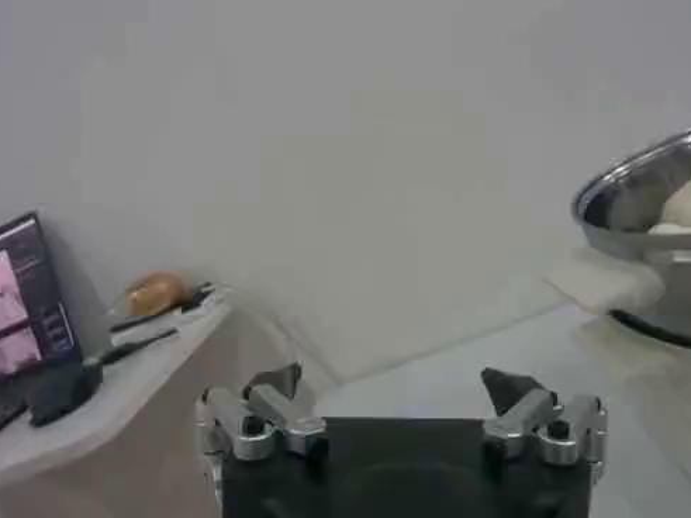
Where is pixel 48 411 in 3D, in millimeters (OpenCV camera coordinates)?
(-327, 168, 526)

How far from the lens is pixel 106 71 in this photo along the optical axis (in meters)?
0.70

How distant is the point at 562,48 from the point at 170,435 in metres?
0.88

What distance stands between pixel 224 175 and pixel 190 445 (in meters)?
0.49

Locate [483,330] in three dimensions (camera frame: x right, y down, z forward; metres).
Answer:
(0.215, 0.110, 0.711)

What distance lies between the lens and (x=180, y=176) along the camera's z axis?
2.388 feet

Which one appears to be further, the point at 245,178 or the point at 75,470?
the point at 75,470

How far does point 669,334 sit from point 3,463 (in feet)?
1.93

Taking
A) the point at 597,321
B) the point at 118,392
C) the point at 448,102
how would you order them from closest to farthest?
the point at 597,321, the point at 118,392, the point at 448,102

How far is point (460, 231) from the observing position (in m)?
0.68

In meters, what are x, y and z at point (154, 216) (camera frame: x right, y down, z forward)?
(-0.303, -0.068, 0.753)

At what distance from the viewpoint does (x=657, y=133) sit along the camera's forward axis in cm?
58.9

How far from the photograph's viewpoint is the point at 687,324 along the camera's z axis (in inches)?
10.37

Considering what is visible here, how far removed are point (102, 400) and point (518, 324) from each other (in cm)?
55.9

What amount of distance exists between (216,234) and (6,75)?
396 millimetres

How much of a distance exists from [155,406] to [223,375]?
143mm

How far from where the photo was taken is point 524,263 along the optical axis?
673mm

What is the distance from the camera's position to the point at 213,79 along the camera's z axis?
0.68 metres

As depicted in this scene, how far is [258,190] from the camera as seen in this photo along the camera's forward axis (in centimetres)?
71.3

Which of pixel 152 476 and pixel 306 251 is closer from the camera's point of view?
pixel 306 251

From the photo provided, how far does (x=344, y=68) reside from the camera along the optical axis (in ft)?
2.10

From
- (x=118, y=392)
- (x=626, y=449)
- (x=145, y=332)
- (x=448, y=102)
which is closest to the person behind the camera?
(x=626, y=449)

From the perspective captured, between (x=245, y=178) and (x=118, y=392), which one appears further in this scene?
(x=245, y=178)
